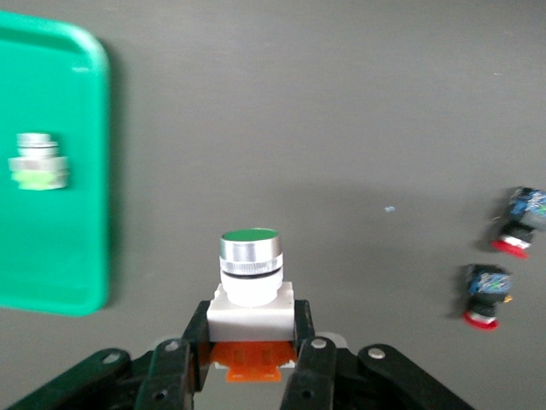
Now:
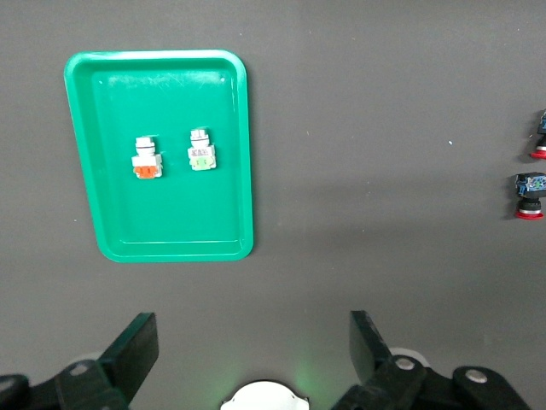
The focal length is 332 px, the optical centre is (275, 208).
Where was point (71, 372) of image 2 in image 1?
on the gripper
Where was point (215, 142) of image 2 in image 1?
[68, 152]
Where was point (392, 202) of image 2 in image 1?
[303, 272]
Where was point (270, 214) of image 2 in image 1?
[138, 261]
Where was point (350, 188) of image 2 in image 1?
hidden
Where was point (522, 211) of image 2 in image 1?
[470, 314]
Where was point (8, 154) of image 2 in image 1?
out of view
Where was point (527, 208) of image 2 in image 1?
[477, 312]
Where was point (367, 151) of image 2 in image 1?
[274, 201]
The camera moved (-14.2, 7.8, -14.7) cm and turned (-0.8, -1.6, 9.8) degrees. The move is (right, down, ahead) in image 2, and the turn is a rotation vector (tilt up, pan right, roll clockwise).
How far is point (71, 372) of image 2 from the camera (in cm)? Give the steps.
Match in image 1: it moves with the camera, so can't triangulate
Estimated depth ~ 10.3 cm
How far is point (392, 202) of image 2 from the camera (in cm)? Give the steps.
Match in image 1: (303, 272)
Lens distortion: small
Without the rotation = (303, 272) rotated by (0.8, 1.6, -9.8) degrees = (322, 261)
Shift in x = 322 - 392 = -70 px
Pixels from centre = 322 - 275 = 47 px
Depth = (focal length * move right - pixels from centre * move ahead) / shift = (332 * (-14.2) - 47 * (-14.7)) / (-70) = (-4714.4 - (-690.9)) / (-70) = -4023.5 / (-70) = 57.5 cm
